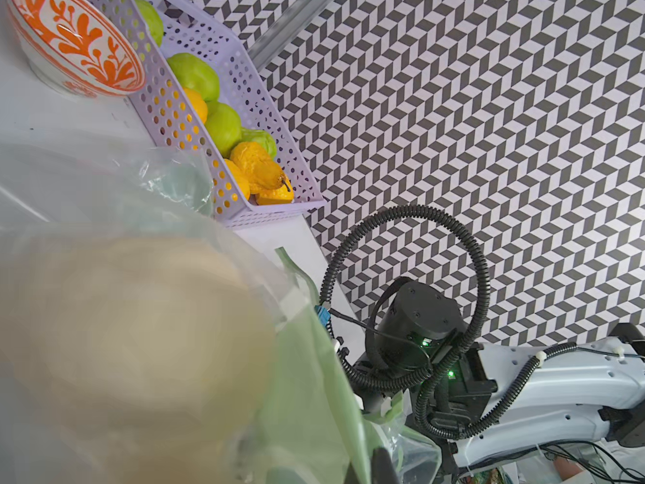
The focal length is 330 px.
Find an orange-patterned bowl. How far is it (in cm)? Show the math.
Location: (76, 37)
Edge pixels: (34, 71), (96, 9)
Size in pixels = sqrt((96 - 34)^2 + (71 - 9)^2) = 88 px
True size: about 9.4 cm
Distance from the camera = focal length * true size / size in pixels = 330 * 9.4 / 88 = 35.2 cm
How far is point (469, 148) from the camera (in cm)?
66.4
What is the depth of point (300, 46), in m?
0.725
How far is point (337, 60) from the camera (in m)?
0.709
